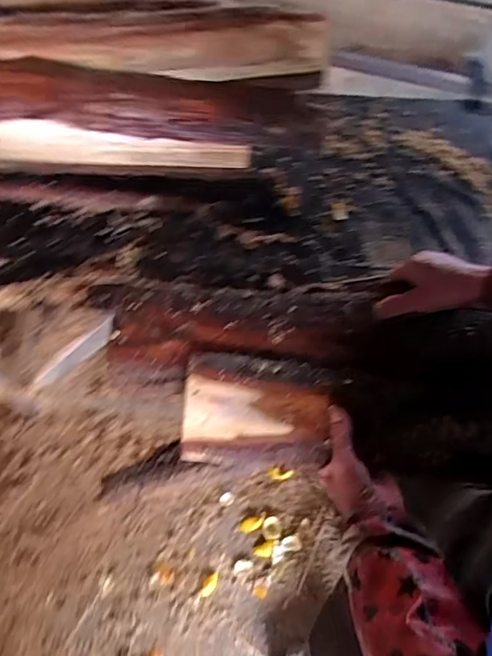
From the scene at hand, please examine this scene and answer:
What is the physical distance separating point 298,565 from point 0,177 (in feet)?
3.776

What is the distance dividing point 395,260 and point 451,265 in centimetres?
22.4

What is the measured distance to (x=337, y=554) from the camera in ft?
4.133

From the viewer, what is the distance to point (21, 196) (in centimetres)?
83.3

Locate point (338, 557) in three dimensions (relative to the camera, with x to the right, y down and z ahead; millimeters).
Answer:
(246, 615, 1252)

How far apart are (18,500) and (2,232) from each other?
0.852 m

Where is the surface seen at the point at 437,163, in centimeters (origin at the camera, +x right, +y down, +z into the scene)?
(36.6, -31.4, 89.4)

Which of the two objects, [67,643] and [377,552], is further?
[67,643]

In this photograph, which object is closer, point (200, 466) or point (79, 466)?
point (200, 466)

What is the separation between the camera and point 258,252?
78.7 centimetres

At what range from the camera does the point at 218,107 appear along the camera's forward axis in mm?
819

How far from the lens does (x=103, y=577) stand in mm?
1225

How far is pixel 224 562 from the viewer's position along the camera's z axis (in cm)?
124.9

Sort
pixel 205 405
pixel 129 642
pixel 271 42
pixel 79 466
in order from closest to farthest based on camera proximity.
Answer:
pixel 205 405
pixel 271 42
pixel 129 642
pixel 79 466

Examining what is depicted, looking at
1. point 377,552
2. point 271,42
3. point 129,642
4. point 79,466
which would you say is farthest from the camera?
point 79,466

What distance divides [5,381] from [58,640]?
661 millimetres

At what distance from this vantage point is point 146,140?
0.821 meters

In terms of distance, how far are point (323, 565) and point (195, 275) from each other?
2.989 feet

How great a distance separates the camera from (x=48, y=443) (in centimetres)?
138.2

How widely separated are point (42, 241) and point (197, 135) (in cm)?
32.9

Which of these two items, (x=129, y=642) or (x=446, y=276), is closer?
(x=446, y=276)

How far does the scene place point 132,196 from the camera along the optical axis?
84.2 centimetres

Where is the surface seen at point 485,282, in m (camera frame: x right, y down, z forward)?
(0.272, -0.052, 0.531)
